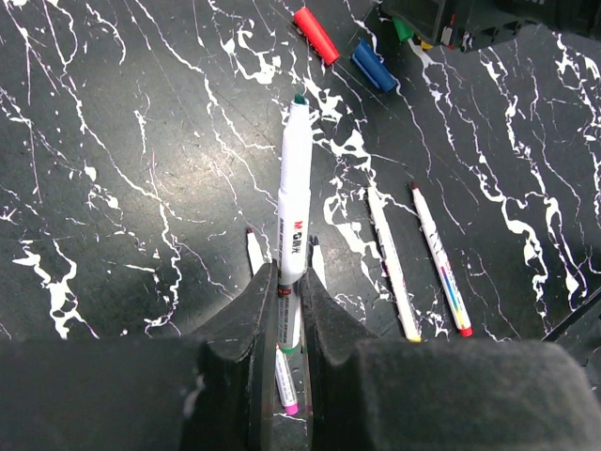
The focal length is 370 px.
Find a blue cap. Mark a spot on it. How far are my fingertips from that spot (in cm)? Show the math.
Where the fingertips would meet: at (289, 274), depth ~ 14.9 cm
Blue cap: at (363, 56), depth ~ 27.2 cm
Forward = object depth - fingertip depth = 27.2 - 14.9 = 12.3 cm
Right of the fingertips ~ 5.4 cm
Down from the fingertips ~ -14.5 cm
Straight-line distance = sqrt(forward**2 + right**2 + down**2) = sqrt(12.3**2 + 5.4**2 + (-14.5)**2) = 19.8 cm
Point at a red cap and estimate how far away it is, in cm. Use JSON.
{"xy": [305, 19], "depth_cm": 25.7}
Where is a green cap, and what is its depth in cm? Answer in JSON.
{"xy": [401, 32], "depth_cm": 28.7}
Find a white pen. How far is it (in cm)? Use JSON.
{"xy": [428, 227], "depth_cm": 29.0}
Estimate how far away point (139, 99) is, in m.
0.23
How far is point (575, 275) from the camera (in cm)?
34.8
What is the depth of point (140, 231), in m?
0.23
